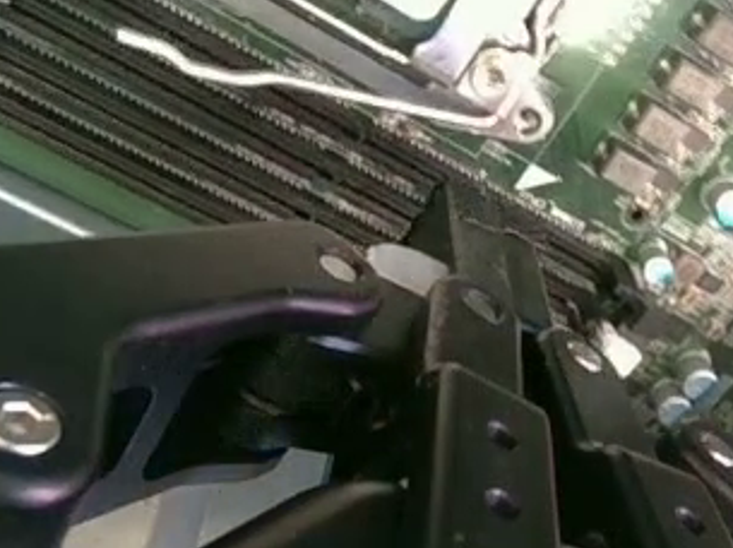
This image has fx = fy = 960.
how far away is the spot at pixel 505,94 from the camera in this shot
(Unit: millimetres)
Estimated at 183 mm.
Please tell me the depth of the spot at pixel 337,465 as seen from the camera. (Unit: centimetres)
Close to 11.1 cm.
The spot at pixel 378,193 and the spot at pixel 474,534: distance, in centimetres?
Looks like 12.7 cm.
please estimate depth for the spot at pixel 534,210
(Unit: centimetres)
Approximately 19.9 cm.
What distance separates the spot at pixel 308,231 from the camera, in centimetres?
The depth is 11.6 cm.
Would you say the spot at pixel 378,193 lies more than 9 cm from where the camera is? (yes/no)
Yes
